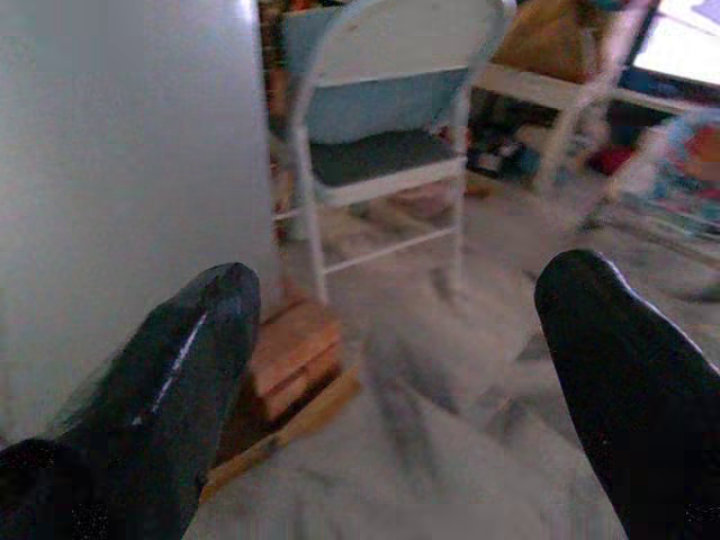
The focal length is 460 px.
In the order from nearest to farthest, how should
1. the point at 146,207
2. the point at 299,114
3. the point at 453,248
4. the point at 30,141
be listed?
the point at 30,141, the point at 146,207, the point at 299,114, the point at 453,248

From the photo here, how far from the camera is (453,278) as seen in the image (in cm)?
125.6

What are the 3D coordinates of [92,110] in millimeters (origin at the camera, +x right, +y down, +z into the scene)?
(-262, -153, 447)

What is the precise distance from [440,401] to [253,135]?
66.0 centimetres

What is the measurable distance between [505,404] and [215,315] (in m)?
1.004

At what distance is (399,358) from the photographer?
1.054 metres

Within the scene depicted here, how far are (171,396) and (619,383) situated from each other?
0.068m

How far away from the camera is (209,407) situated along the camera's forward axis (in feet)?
0.248

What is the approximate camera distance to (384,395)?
97.3 centimetres

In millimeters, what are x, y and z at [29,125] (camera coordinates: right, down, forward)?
(-295, -126, 407)

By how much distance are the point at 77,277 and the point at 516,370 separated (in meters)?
0.901

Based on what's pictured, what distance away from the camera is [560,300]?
0.304ft

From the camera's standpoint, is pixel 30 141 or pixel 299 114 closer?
pixel 30 141

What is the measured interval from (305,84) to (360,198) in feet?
0.806

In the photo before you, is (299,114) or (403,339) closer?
(299,114)

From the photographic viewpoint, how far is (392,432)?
0.909 m

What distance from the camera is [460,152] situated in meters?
1.054

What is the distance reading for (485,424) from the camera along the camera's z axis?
93.6 cm

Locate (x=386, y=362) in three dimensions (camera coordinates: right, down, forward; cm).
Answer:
(6.3, 22.1, 103.9)

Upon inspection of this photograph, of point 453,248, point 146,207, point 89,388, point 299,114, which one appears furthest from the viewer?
point 453,248

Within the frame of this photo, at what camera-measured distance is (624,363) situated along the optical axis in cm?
7.1

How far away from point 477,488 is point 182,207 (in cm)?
70.8

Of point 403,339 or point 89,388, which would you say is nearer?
point 89,388
